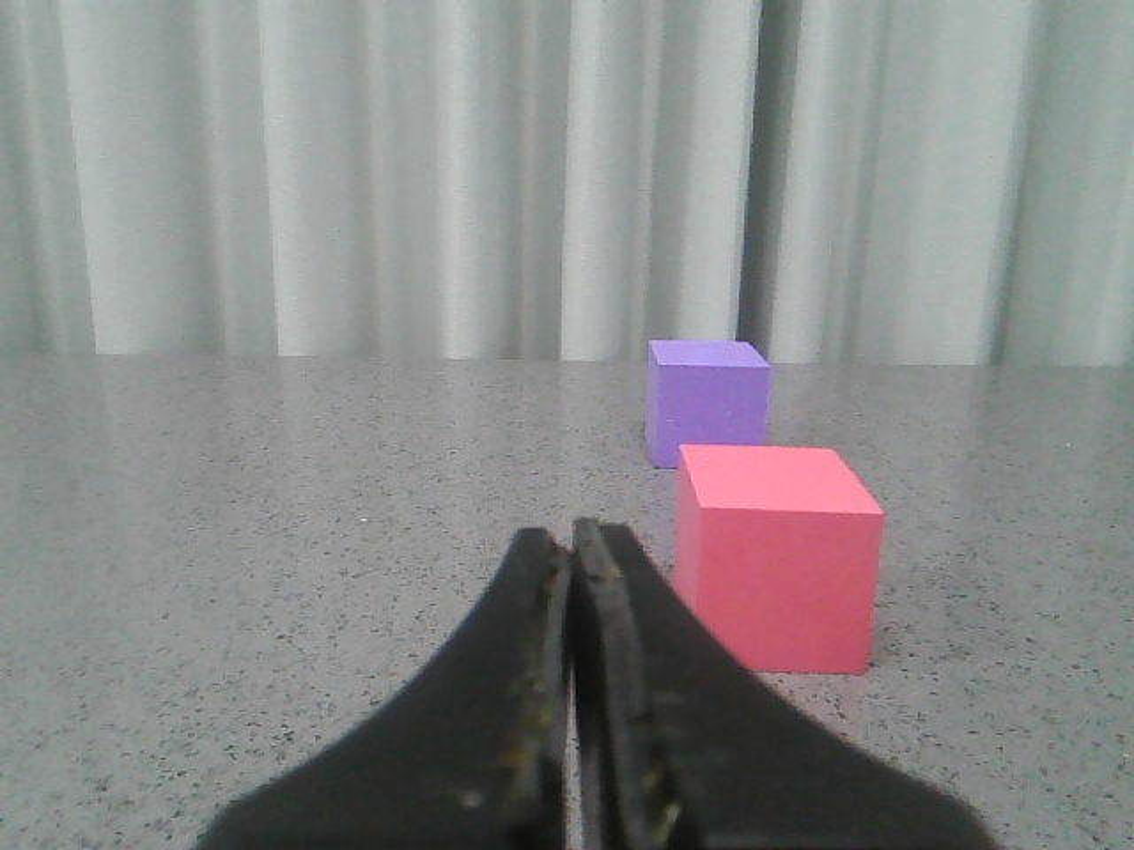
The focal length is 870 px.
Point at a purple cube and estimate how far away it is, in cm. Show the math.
Location: (706, 385)
Edge pixels: (647, 403), (768, 403)
Size in the image = 768 - 647 = 121 px
Actual size ≈ 6.6 cm
Depth = focal length · actual size / size in the image = 870 · 6.6 / 121 = 47.5 cm
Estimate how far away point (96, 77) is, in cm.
64.6
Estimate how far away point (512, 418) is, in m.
0.561
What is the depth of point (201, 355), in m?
0.712
